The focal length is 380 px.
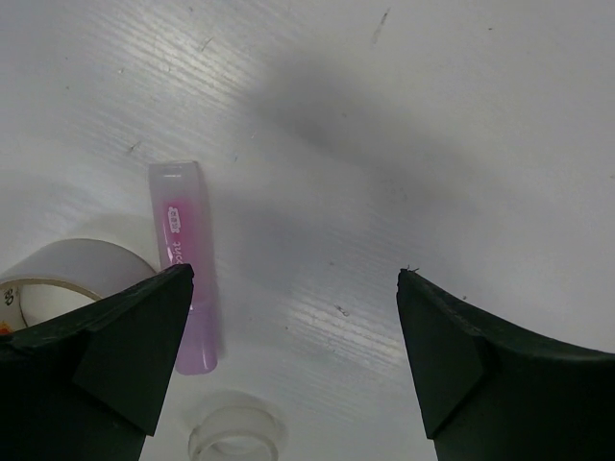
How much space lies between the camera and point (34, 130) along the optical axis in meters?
0.18

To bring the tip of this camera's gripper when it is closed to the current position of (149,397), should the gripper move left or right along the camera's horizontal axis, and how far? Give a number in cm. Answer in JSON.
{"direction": "left", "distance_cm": 4.1}

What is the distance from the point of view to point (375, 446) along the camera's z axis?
263mm

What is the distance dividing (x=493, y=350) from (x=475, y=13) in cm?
17.6

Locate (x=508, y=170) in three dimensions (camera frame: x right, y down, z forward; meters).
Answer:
(0.112, -0.036, 0.209)

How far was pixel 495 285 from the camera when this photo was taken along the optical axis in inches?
9.13

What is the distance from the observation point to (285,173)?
19.7 cm

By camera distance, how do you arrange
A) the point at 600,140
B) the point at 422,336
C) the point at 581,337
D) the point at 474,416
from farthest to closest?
the point at 581,337 > the point at 600,140 > the point at 422,336 > the point at 474,416

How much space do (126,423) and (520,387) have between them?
93 mm

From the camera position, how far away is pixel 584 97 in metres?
0.20

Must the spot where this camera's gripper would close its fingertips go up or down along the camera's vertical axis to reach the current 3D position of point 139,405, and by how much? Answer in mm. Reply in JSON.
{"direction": "down", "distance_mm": 32}

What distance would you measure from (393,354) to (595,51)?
20.1cm

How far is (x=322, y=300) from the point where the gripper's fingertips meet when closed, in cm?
7.8

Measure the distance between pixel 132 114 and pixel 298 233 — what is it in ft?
0.33

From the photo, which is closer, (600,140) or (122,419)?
(122,419)

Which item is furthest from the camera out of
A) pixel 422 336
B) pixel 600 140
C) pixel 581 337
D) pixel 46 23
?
pixel 581 337

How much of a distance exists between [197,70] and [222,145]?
36 mm

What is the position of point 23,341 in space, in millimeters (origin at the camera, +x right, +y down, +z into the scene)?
(-55, 21, 72)

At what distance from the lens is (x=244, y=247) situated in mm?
207

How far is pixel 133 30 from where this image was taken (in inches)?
6.65

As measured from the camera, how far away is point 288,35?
6.94 inches

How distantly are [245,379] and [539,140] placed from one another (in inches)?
8.68

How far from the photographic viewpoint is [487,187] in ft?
0.69

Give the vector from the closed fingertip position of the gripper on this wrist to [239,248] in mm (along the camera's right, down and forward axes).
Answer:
(-31, -9, 57)

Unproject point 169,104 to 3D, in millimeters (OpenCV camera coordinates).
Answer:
(-66, -62, 180)

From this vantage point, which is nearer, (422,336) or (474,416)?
(474,416)

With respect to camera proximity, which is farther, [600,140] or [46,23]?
[600,140]
